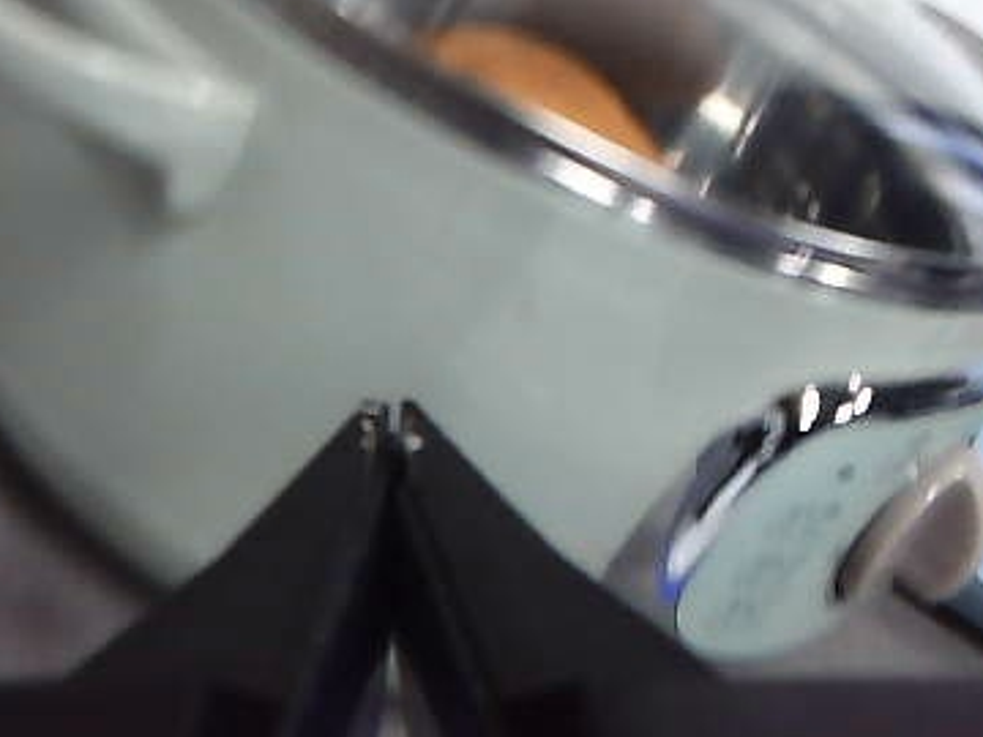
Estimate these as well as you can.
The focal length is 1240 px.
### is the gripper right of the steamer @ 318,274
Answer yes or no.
yes

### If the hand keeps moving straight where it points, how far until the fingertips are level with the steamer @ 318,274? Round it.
around 0.07 m

